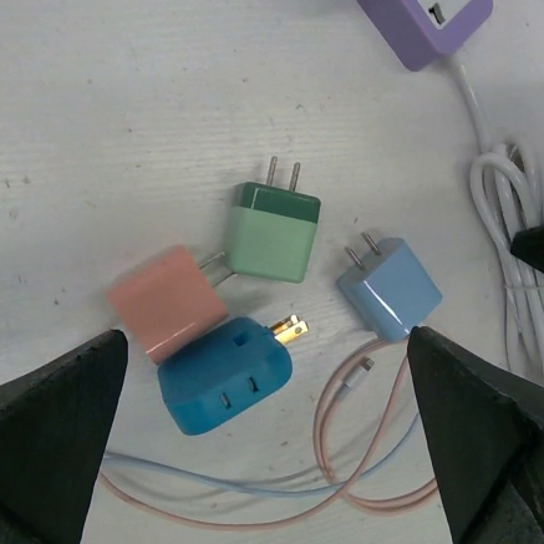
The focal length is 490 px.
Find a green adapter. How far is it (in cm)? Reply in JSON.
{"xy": [275, 233], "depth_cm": 23.8}
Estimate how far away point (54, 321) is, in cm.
23.2
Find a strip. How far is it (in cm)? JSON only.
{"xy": [427, 5], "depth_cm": 25.1}
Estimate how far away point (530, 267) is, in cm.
28.4
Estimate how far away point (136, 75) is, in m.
0.23
